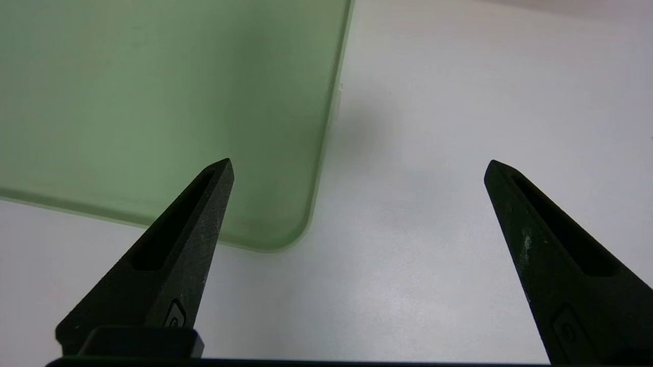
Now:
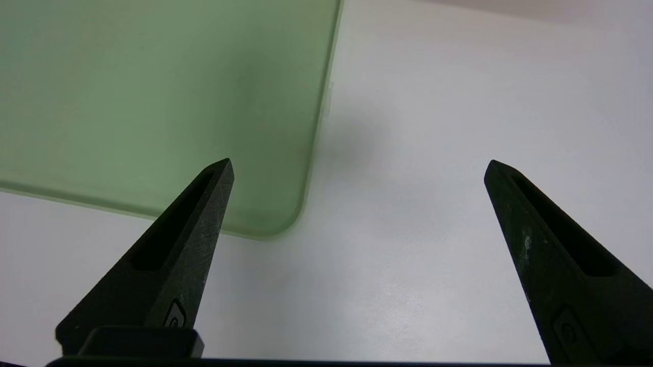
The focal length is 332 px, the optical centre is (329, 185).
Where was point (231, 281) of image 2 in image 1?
[236, 291]
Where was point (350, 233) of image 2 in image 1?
[359, 244]
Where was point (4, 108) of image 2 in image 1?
out of view
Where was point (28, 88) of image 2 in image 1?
[18, 88]
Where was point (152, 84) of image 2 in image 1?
[150, 83]
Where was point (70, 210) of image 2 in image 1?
[67, 217]
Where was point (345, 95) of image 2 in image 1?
[355, 97]
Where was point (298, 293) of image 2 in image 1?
[305, 304]
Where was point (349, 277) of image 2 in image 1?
[358, 288]
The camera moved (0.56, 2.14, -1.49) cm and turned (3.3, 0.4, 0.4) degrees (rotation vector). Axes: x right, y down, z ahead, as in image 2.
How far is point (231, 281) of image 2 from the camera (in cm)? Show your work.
Same point in image 1: (236, 291)
Lens distortion: small
With the camera's turn undone = (236, 291) rotated by (-3.3, -0.4, -0.4) degrees = (232, 313)
Parallax in y = 313 - 281 = 32 px
Pixels from centre = 313 - 185 = 128 px
Depth = (focal length · move down - pixels from centre · move ahead) / parallax = (332 · 2.14 - 128 · (-1.49)) / 32 = (710.48 - (-190.72)) / 32 = 901.2 / 32 = 28.2 cm
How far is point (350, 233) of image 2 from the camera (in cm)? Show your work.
Same point in image 1: (359, 244)
Lens distortion: small
With the camera's turn undone = (359, 244) rotated by (-3.3, -0.4, -0.4) degrees = (357, 264)
Parallax in y = 264 - 233 = 31 px
Pixels from centre = 264 - 185 = 79 px
Depth = (focal length · move down - pixels from centre · move ahead) / parallax = (332 · 2.14 - 79 · (-1.49)) / 31 = (710.48 - (-117.71)) / 31 = 828.19 / 31 = 26.7 cm
